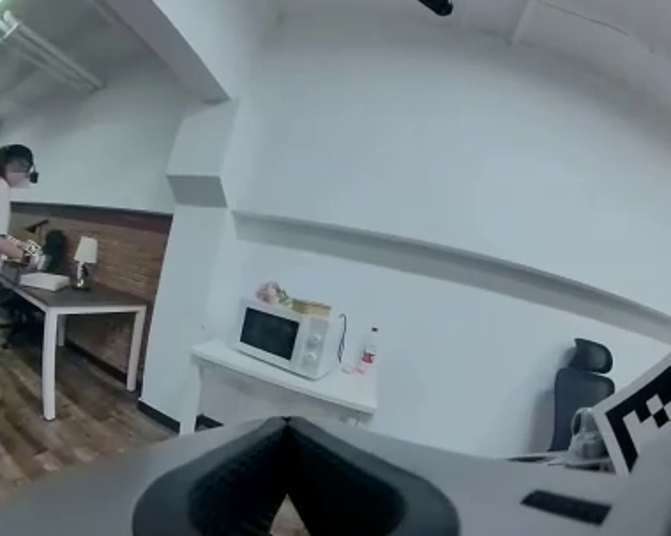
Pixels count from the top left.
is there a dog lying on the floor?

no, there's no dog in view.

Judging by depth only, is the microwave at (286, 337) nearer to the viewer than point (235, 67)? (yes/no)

yes

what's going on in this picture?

it's a wide view of a white-walled room with a microwave and a bottle on a small table, an office chair to the right, a person at a desk on the left, and dark gripper fingers at the bottom.

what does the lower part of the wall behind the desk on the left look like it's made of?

it looks like reddish-brown brick.

